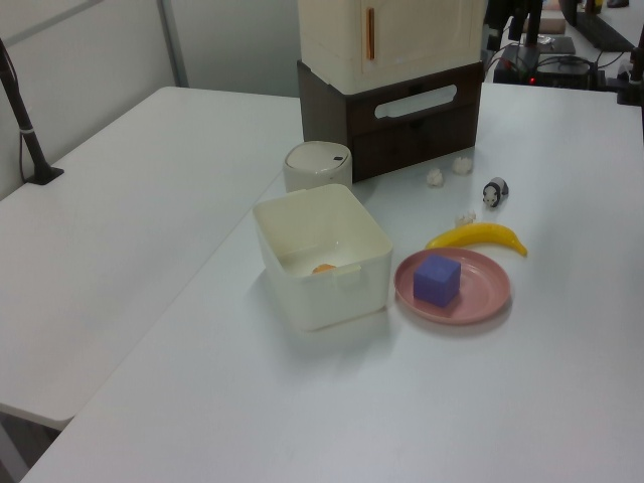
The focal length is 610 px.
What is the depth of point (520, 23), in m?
1.087
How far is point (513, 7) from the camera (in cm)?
100.8
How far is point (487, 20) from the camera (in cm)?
100.3
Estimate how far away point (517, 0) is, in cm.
100.9
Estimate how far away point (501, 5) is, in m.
0.982
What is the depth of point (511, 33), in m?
1.104
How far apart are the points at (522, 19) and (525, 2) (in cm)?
4.6
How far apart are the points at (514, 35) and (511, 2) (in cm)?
10.0
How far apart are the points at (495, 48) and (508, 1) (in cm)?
7.6
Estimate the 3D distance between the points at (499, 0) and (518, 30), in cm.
13.2
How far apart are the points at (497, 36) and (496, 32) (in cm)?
0.8
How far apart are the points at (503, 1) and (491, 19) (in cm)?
3.3
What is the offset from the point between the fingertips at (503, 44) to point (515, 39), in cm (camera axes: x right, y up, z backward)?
3.0, 1.8, -2.7
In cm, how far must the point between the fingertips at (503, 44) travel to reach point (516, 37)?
4.4
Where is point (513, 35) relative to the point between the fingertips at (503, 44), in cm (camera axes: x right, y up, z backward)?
2.6, 2.5, -2.6
